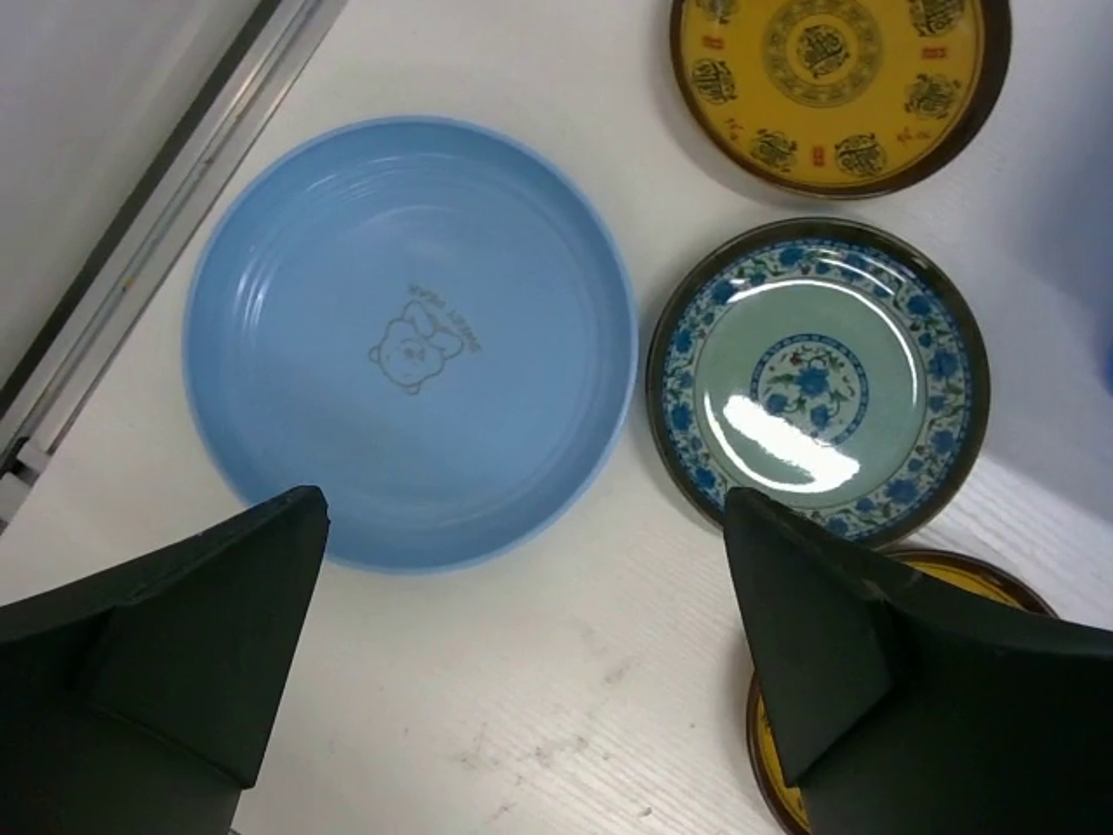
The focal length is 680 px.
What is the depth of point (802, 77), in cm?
31.0
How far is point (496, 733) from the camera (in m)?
0.307
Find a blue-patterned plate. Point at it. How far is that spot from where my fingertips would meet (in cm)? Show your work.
Where the fingertips would meet: at (533, 501), depth ≈ 14.9 cm
Blue-patterned plate: at (818, 378), depth ≈ 30.5 cm
Ahead = object depth - fingertip depth = 30.5 - 14.9 = 15.6 cm
Right of the fingertips ≈ 12.2 cm
Down from the fingertips ≈ -3.8 cm
Straight-line distance = √(ahead² + right² + down²) = √(15.6² + 12.2² + (-3.8)²) = 20.2 cm
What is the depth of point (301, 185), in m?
0.310
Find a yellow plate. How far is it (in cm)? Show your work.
Location: (832, 96)
Edges: (686, 99), (995, 99)
Size in pixels = 995 - 686 = 309 px
True size ≈ 13.7 cm
Distance from the camera = focal length · true size / size in pixels = 680 · 13.7 / 309 = 30.1 cm
